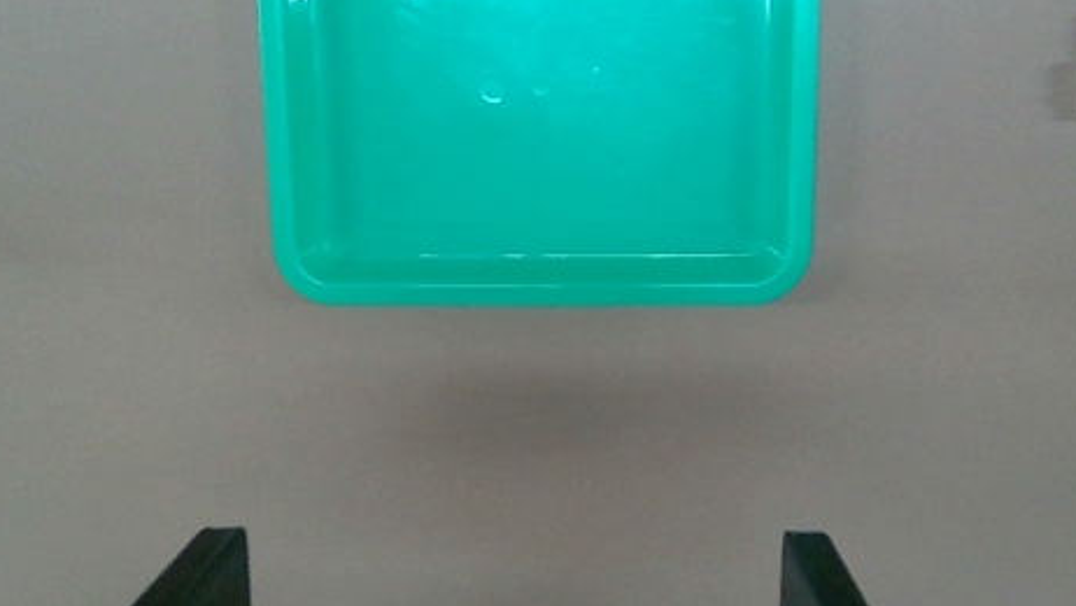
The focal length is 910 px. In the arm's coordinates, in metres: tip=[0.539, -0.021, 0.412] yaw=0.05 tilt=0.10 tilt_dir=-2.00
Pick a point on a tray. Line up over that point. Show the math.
Tray: at (539, 71)
Going straight down, the gripper lands at: (591, 190)
Error right in the picture ≈ -0.031 m
Error up in the picture ≈ 0.076 m
Picture right, in the arm's axes = (cos(yaw), sin(yaw)) = (cos(0.05), sin(0.05)) = (0.999, 0.050)
Picture up, in the arm's axes = (-sin(yaw), cos(yaw)) = (-0.050, 0.999)
Move = error right * picture right + error up * picture up = -0.031 * (0.999, 0.050) + 0.076 * (-0.050, 0.999) = (-0.035, 0.074) m
Target = tip + move = (0.539, -0.021) + (-0.035, 0.074) = (0.504, 0.053) m
Distance to move = sqrt((-0.035)^2 + 0.074^2) = 0.082 m
Lined up to begin with (within 0.02 m)? 0.082 >= 0.02, so no
